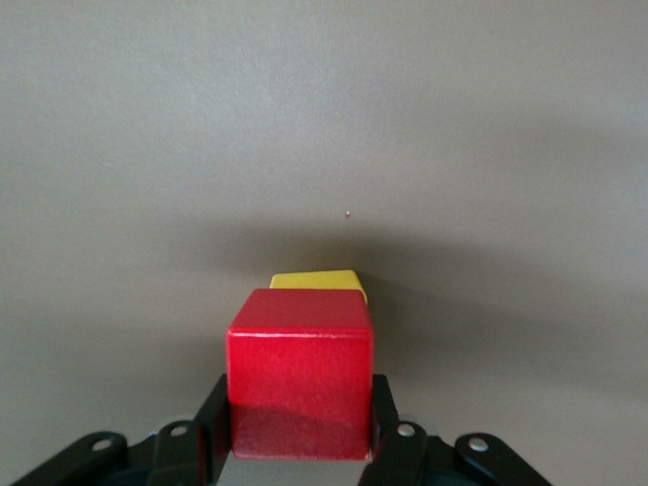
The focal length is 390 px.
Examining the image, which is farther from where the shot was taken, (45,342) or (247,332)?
(45,342)

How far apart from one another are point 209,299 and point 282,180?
8.5cm

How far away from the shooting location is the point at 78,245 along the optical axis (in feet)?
0.748

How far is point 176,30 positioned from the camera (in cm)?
20.9

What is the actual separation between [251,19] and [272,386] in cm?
18.8

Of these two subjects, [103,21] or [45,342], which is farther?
[45,342]

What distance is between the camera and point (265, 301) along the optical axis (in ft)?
0.545

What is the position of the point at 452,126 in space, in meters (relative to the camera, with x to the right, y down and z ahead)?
(0.072, -0.070, 0.226)

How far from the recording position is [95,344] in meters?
0.241

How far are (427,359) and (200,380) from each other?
0.481 feet

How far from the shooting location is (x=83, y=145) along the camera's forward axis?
0.713 feet

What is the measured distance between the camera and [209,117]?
21.9 cm

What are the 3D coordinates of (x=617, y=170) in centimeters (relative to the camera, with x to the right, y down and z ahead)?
(17.7, -4.7, 23.7)

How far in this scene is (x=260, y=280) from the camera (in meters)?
0.239

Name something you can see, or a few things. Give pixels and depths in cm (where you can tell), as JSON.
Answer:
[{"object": "yellow cube", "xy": [318, 284]}, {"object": "deep red cube", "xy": [300, 363], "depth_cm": 13.5}]

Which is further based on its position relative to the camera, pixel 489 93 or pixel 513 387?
pixel 513 387

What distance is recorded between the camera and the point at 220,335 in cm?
24.4

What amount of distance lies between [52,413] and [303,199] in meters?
0.210
